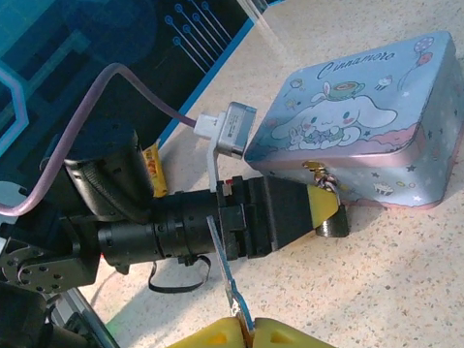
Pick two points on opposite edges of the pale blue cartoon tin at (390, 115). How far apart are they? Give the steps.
Physical size ≈ 18.2 cm
Endpoints: (285, 83), (460, 137)
Size in the image = sqrt((460 - 285)^2 + (137 - 83)^2) = 183 px
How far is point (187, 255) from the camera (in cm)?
31.5
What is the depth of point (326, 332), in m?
0.297
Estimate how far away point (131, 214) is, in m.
0.276
